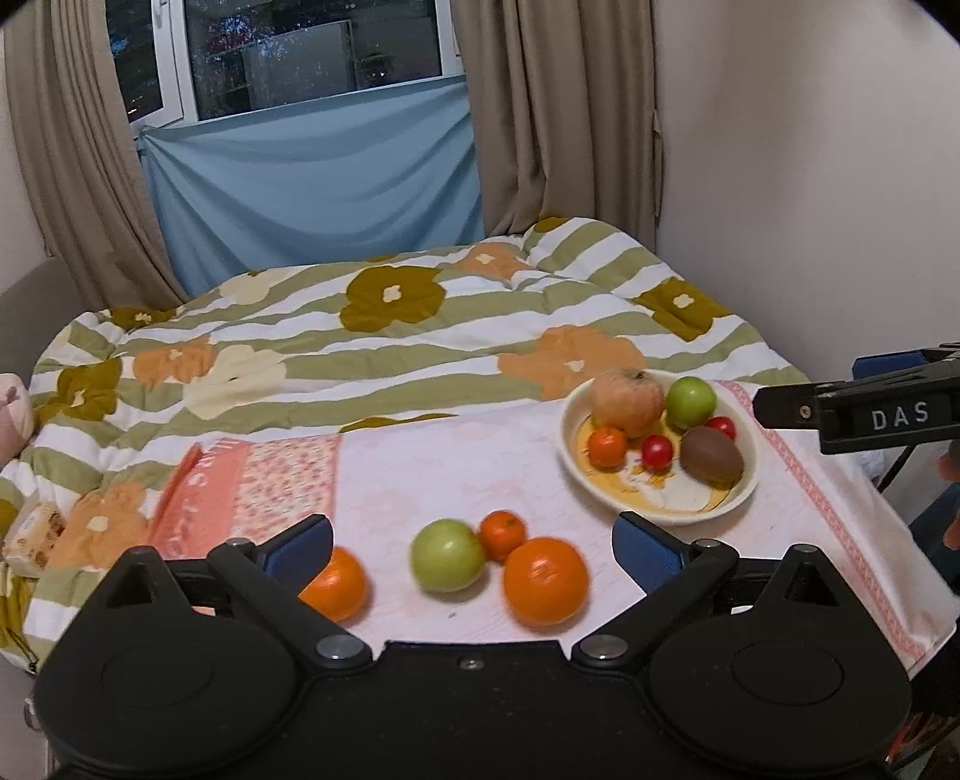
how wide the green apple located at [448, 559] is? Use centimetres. 5.2 centimetres
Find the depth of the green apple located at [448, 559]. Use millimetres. 297 millimetres
